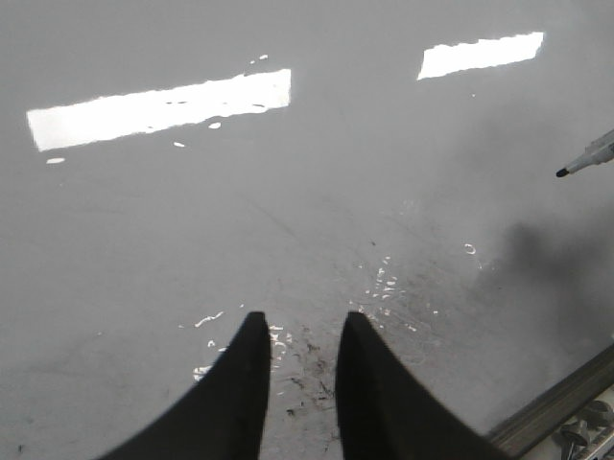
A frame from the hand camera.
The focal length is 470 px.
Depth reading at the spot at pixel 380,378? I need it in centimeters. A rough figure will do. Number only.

10

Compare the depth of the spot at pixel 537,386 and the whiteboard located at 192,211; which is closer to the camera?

whiteboard located at 192,211

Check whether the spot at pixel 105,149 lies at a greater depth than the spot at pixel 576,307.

No.

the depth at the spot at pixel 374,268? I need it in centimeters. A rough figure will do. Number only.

26

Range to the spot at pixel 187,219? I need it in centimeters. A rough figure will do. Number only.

21

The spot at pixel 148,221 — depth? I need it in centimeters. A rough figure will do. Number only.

20

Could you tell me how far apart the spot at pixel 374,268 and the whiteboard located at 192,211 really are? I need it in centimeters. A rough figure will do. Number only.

11

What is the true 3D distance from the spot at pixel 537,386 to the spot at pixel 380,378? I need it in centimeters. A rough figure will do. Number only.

25

